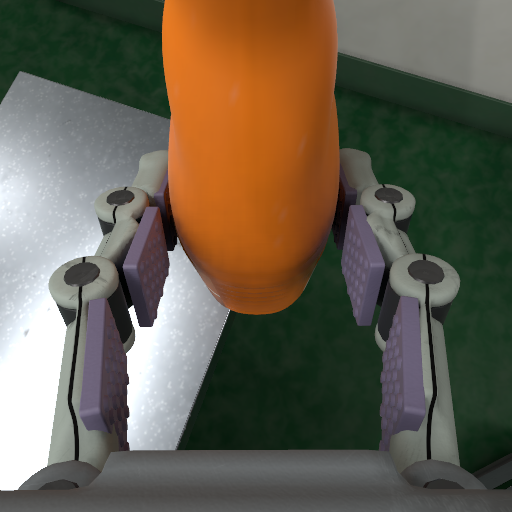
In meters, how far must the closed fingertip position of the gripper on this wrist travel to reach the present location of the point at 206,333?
0.126

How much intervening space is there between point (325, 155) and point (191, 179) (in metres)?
0.032

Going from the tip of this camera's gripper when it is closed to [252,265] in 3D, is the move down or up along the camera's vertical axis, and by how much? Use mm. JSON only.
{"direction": "down", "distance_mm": 19}

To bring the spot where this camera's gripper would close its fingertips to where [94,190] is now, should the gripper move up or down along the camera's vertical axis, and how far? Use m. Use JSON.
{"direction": "up", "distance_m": 0.025}

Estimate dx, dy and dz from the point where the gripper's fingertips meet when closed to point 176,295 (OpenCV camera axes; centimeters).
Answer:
(-4.7, 4.0, 11.3)

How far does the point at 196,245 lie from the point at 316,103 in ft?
0.160

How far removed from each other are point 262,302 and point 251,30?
10.6 centimetres

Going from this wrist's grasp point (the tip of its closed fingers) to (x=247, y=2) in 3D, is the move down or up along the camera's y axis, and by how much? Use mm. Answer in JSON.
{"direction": "up", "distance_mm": 20}

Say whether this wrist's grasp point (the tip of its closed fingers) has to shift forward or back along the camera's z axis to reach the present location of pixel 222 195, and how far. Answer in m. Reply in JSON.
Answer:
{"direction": "back", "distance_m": 0.043}

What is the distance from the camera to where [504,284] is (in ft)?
3.482

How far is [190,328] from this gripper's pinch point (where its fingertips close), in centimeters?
12.8

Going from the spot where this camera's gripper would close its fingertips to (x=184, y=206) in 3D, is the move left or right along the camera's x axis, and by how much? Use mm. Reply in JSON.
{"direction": "left", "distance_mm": 18}

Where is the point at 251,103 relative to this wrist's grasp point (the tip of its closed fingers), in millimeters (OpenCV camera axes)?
(-1, -11, -61)

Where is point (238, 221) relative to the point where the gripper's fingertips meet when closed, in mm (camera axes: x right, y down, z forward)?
(-4, 8, -38)

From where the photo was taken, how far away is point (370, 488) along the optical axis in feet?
0.167

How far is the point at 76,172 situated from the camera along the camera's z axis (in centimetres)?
27.3

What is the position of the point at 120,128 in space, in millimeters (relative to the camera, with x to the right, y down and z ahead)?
(-89, -84, 280)

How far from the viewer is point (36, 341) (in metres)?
0.246

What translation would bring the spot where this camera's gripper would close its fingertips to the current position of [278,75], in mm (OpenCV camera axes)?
(4, -15, -64)

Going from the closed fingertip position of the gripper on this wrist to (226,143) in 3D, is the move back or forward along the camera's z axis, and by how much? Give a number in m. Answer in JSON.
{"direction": "back", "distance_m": 0.054}
